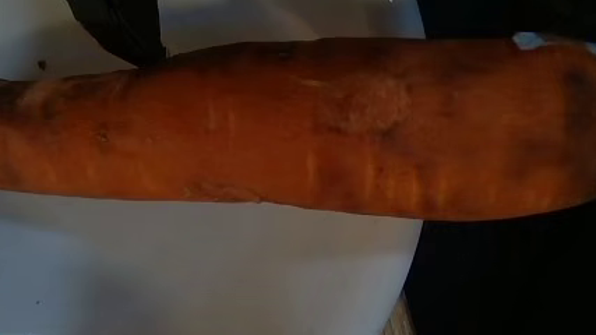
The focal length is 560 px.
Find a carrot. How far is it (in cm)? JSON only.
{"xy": [433, 130], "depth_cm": 7.7}
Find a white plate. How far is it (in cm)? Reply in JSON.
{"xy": [159, 328], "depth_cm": 15.6}
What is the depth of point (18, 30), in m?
0.157
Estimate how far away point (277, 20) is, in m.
0.136
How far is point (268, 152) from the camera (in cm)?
8.7
